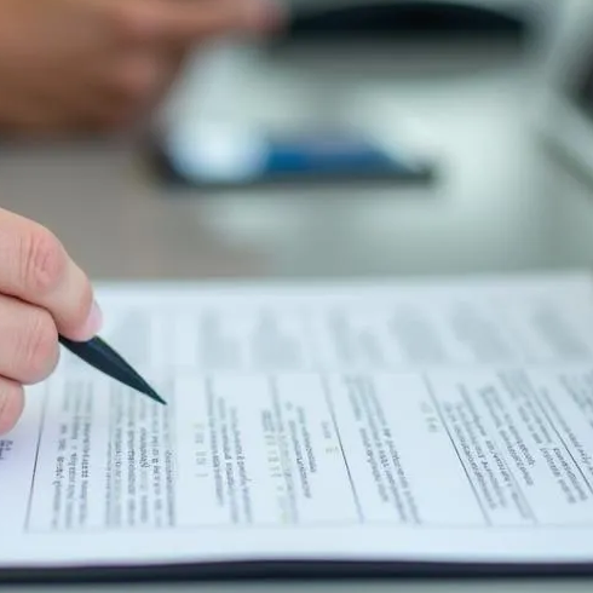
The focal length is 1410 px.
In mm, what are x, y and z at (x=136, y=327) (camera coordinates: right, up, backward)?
(-72, -14, -632)

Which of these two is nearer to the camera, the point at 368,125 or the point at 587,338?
the point at 587,338

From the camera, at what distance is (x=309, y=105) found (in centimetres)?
120

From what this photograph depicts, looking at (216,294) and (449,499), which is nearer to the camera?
(449,499)

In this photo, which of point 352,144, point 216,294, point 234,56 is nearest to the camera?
point 216,294

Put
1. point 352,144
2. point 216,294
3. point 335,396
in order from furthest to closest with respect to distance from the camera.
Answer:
point 352,144
point 216,294
point 335,396

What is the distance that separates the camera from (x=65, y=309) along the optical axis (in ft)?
1.64

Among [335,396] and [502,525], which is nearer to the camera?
[502,525]

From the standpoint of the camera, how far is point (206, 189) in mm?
923

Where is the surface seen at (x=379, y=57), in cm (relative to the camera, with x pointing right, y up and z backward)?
(8, 24, -143)

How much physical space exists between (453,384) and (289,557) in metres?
0.16

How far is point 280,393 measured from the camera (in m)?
0.55

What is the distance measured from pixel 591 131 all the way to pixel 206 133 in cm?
29

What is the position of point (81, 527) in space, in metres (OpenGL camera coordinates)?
(-0.07, -0.07, -0.45)

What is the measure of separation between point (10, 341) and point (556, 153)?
2.03ft

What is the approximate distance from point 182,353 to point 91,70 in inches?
20.5

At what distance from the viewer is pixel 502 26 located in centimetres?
144

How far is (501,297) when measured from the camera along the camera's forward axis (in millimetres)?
675

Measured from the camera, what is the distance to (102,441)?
51cm

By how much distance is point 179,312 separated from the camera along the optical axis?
66cm

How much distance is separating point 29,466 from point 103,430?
40 millimetres

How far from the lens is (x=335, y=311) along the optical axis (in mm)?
657

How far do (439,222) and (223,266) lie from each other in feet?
0.51
